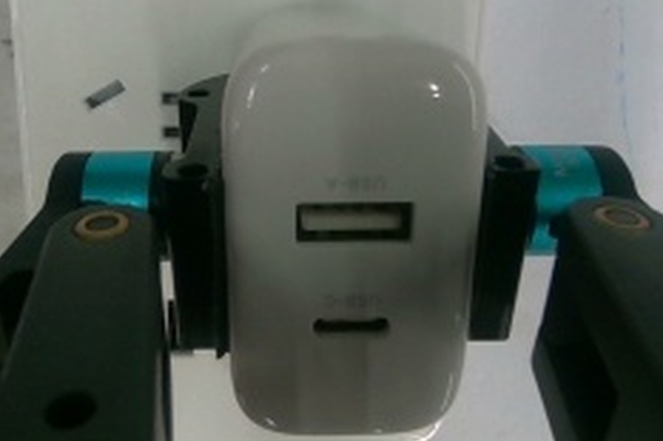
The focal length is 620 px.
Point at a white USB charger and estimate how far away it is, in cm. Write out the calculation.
Position in the image: (354, 246)
Opposite edges: (226, 236), (473, 236)
Span in the image = 473 − 226 = 247 px
Actual span ≈ 3.3 cm
Distance from the camera = focal length × actual span / span in the image = 620 × 3.3 / 247 = 8.3 cm
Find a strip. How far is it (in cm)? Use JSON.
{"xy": [101, 1], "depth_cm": 10.6}
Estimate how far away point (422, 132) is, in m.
0.078
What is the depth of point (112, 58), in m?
0.108
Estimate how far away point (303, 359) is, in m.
0.088
